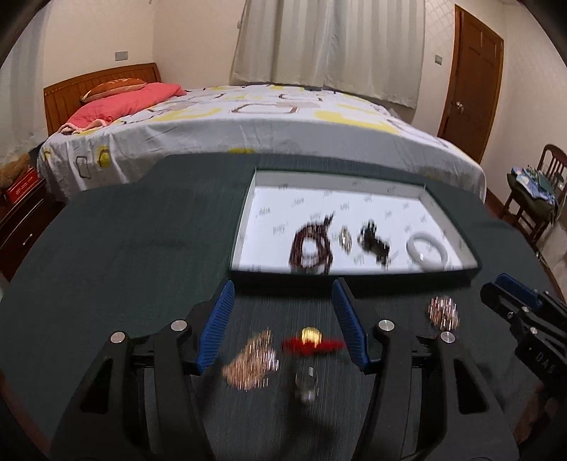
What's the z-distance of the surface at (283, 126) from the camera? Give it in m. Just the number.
0.529
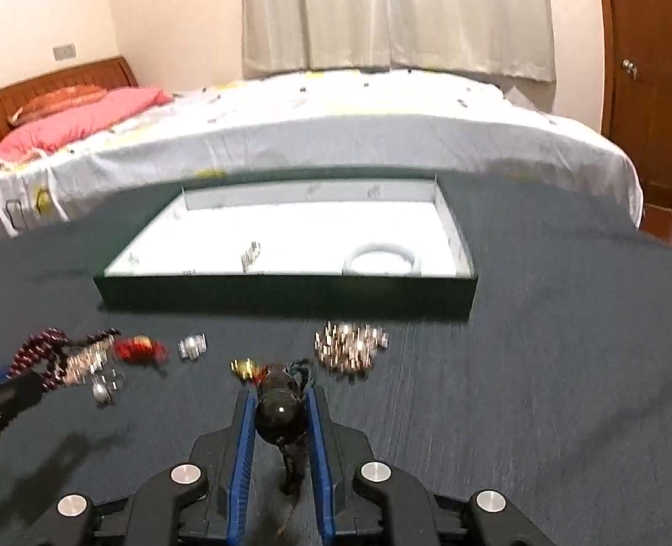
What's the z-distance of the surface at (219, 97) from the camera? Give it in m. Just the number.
1.329
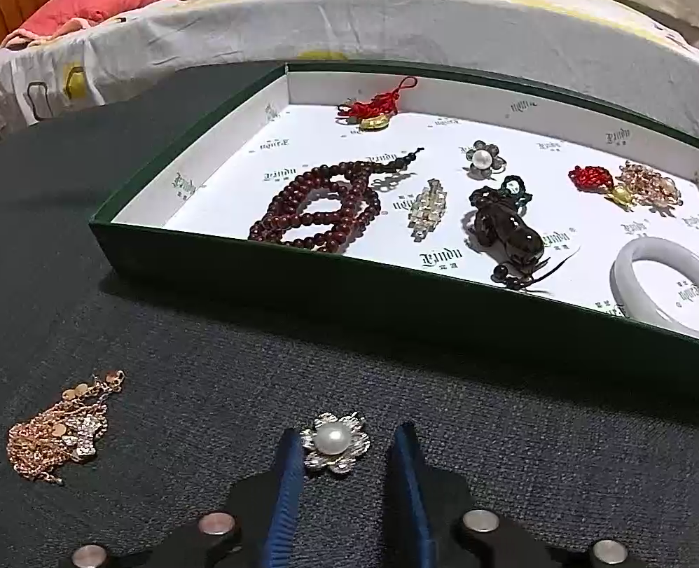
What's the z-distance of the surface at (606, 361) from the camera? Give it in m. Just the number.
0.121
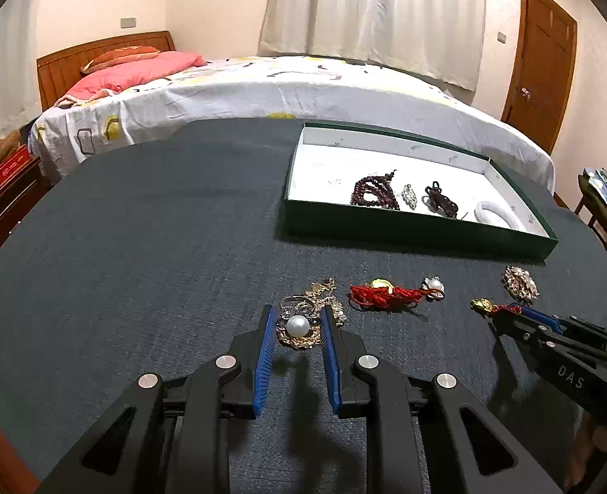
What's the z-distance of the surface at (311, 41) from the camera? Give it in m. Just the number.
1.392
